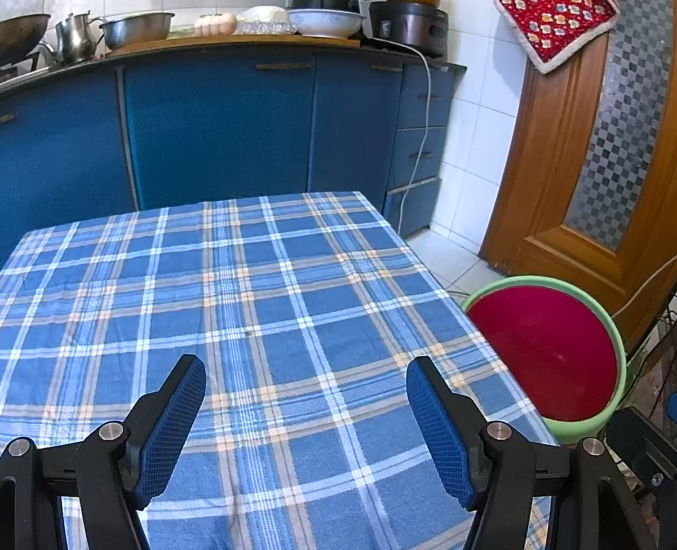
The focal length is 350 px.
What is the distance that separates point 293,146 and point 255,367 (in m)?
0.695

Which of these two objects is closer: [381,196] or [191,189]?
[191,189]

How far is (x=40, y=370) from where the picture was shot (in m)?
0.223

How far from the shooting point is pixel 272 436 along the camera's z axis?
0.737 feet

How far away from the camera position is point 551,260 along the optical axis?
119.8 centimetres

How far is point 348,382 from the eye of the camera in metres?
0.270

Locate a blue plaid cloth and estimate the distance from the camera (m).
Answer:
[227, 311], 0.319 m

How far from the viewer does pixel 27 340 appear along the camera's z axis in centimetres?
24.4

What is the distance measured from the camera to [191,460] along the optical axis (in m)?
0.199

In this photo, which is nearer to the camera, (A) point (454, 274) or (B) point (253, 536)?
(B) point (253, 536)

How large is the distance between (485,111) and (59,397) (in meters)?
1.510

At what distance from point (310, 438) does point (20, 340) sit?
1.021 ft

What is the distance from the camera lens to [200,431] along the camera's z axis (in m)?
0.217

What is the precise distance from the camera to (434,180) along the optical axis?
144.9 centimetres

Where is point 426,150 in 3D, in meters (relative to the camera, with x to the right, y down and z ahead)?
(0.358, -0.492, 1.298)

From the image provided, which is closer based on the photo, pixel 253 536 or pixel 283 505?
pixel 253 536

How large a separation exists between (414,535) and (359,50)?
3.249 ft

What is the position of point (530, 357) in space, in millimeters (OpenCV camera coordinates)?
(316, 134, 496)
